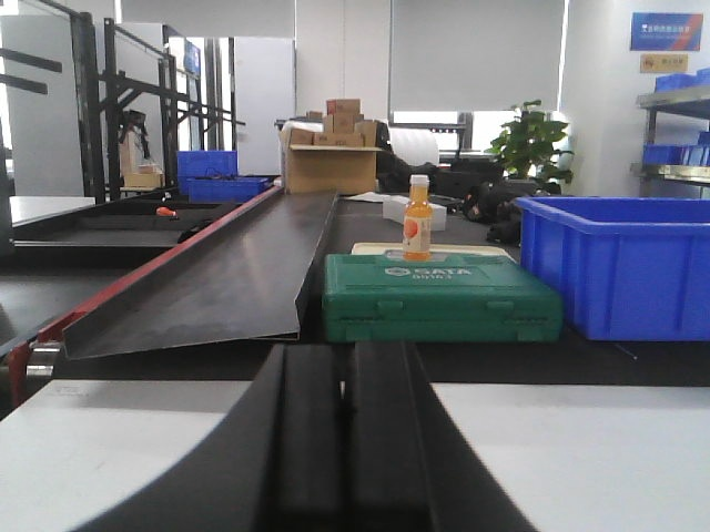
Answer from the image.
camera-to-point (419, 409) distance: 9.1 cm.
point (328, 479) range from camera: 7.8 cm.
point (288, 353) range from camera: 11.2 cm.
nearest pick (point (640, 473), point (95, 389)): Point (640, 473).
